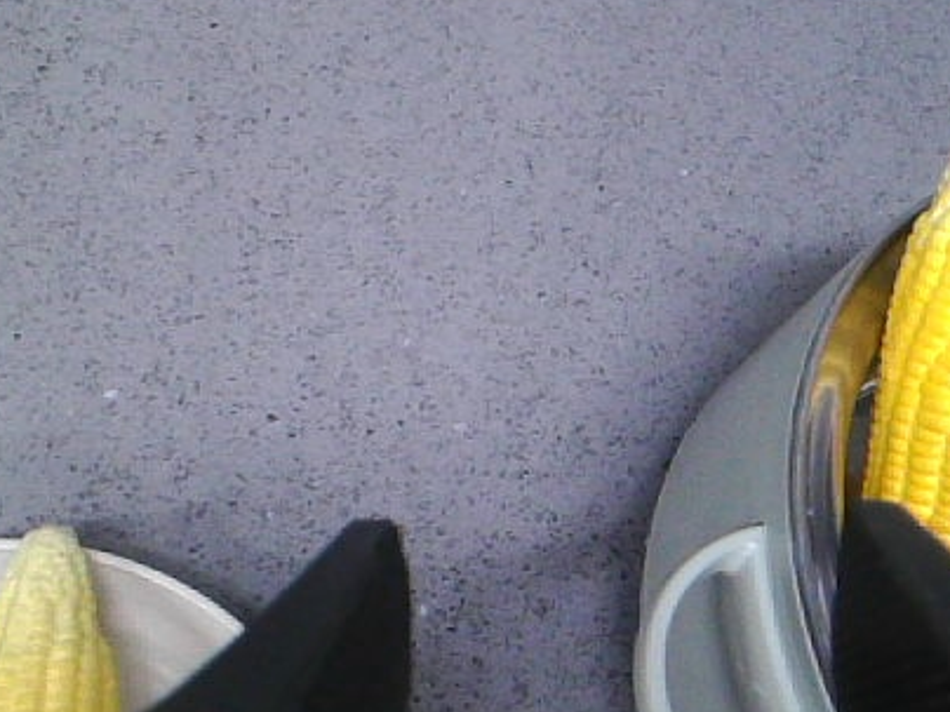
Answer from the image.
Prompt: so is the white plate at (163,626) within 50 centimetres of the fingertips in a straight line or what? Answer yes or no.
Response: yes

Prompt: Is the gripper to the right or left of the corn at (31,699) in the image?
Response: right

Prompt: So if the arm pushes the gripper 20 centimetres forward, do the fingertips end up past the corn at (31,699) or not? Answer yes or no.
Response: yes

